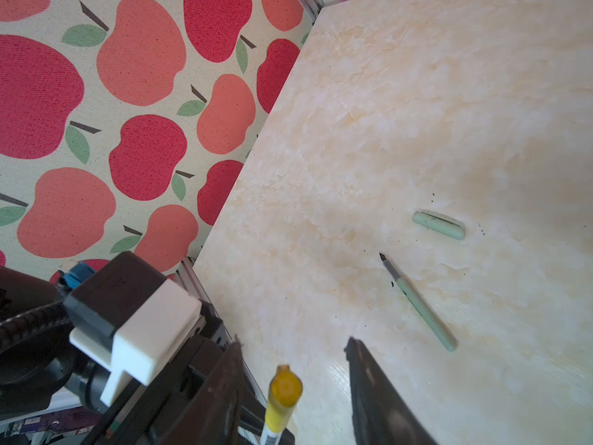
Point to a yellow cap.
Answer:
[284,397]

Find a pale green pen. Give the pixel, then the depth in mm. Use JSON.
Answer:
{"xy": [424, 308], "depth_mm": 284}

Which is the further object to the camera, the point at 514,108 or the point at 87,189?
the point at 87,189

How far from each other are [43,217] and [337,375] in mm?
600

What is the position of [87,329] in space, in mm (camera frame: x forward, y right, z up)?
(109, -91, -43)

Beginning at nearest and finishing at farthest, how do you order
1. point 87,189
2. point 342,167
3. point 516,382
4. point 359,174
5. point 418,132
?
point 516,382 → point 418,132 → point 359,174 → point 342,167 → point 87,189

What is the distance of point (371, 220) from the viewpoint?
0.364 metres

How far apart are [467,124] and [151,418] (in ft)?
1.343

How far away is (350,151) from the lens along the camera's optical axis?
42.4 centimetres

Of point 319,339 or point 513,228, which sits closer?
point 513,228

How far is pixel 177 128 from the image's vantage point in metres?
0.564

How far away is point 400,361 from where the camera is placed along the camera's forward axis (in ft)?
0.961

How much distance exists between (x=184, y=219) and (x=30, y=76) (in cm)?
36.5

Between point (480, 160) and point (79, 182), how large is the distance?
0.685 metres

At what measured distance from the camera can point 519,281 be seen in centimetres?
24.5

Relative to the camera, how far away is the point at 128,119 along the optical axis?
1.645 feet

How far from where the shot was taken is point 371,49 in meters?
0.458

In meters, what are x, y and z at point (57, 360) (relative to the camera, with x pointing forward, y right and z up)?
(0.167, -0.159, -0.085)

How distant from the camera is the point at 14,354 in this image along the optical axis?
142 millimetres
